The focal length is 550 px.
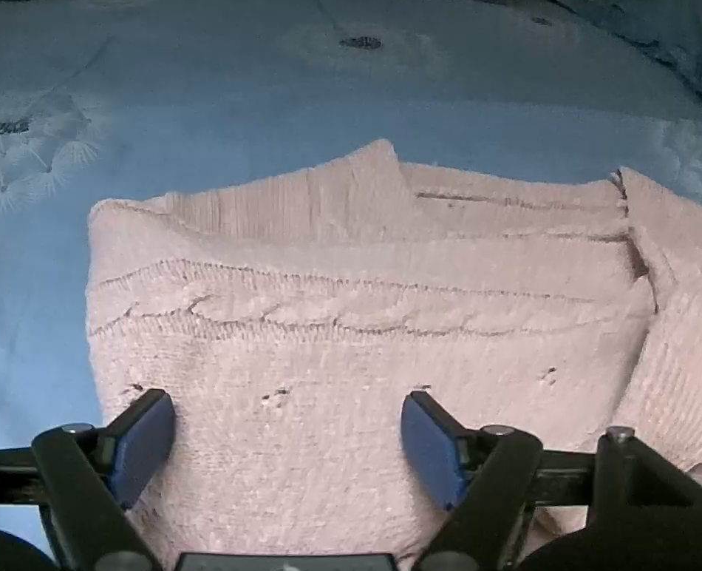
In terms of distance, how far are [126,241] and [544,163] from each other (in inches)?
10.77

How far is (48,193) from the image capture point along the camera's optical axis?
0.886 feet

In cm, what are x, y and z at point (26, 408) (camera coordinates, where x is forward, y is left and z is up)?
(17.2, 11.6, -4.6)

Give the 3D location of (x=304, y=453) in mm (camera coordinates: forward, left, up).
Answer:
(158, 13, -49)

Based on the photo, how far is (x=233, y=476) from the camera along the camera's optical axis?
14.8 cm

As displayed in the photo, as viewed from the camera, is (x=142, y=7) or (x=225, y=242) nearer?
(x=225, y=242)

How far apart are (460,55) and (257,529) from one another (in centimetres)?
52.3

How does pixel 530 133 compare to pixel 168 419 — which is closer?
pixel 168 419

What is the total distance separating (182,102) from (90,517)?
35.5 centimetres

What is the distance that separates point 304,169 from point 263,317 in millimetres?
127

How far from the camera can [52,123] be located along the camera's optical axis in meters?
0.33

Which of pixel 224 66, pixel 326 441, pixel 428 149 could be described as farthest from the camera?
pixel 224 66

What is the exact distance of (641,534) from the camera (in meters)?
0.06

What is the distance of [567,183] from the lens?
0.34 meters

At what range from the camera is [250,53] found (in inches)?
18.29

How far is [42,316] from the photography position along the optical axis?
206mm

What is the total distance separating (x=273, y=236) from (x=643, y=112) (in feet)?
1.40

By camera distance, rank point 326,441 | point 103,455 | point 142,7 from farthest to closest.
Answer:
point 142,7 > point 326,441 > point 103,455

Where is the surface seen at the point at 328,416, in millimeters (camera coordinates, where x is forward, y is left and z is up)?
(168, 7, -40)

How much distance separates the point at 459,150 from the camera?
13.73 inches

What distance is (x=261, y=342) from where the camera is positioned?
178 mm

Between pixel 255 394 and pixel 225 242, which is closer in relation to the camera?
pixel 255 394

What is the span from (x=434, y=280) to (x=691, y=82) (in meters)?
0.62
